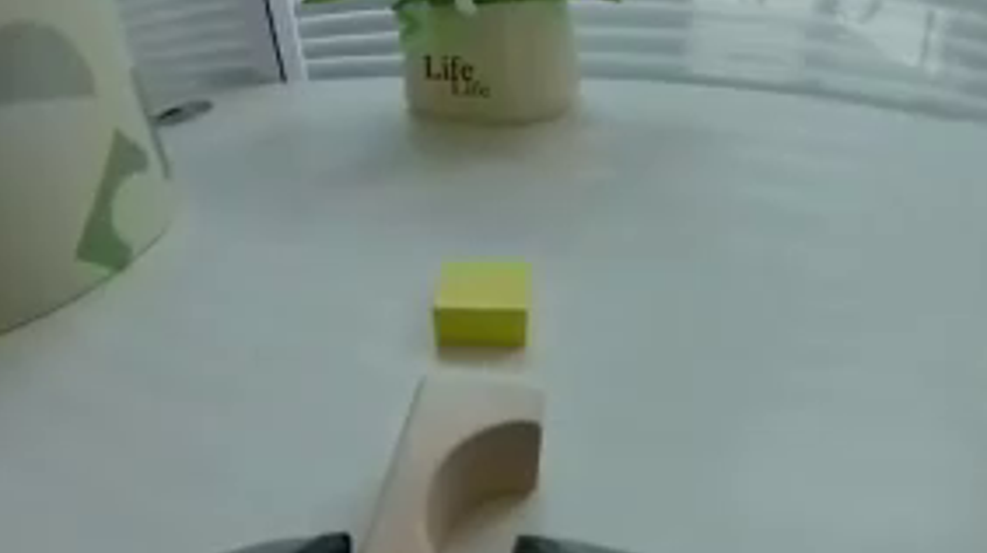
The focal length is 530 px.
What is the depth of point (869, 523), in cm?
10.4
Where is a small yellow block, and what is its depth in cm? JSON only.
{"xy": [481, 309], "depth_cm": 16.4}
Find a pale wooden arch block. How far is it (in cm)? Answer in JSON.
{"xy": [463, 460], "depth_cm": 12.1}
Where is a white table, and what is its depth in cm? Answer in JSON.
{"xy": [890, 337], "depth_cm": 15.1}
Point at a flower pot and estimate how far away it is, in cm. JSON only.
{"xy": [488, 54], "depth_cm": 31.2}
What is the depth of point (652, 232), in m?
0.217
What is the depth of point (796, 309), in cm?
16.8
